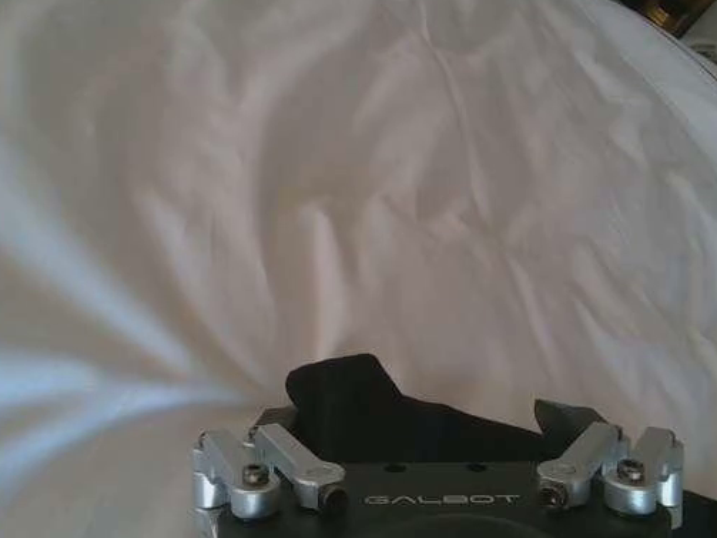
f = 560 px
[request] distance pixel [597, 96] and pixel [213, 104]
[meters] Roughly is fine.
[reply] 0.64 m or so.
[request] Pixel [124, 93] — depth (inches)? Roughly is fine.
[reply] Its depth is about 11 in.
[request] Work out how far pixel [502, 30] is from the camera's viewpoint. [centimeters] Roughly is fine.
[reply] That's 75 cm.
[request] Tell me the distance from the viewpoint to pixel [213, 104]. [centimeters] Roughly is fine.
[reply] Pixel [213, 104] sits about 32 cm away.
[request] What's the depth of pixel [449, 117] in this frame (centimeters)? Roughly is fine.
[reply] 44 cm or so.
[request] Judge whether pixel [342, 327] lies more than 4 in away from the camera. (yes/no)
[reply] Yes
